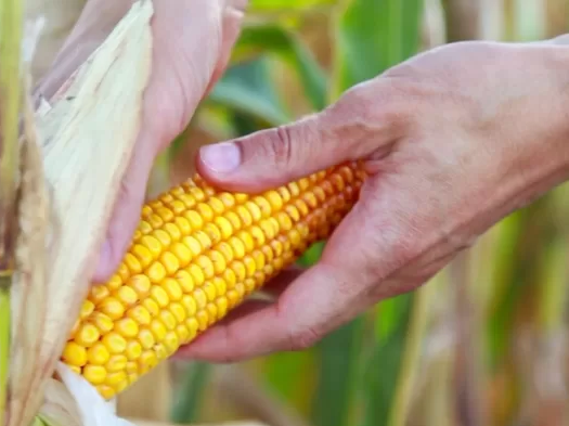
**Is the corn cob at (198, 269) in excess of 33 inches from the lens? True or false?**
False

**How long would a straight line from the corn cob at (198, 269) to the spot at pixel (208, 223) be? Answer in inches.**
0.9 inches

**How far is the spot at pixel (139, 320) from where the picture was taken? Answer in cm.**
44.3 centimeters

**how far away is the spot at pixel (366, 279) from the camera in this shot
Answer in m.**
0.536 meters

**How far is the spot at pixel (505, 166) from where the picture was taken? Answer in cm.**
54.4 centimeters

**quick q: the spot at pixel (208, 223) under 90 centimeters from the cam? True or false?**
True

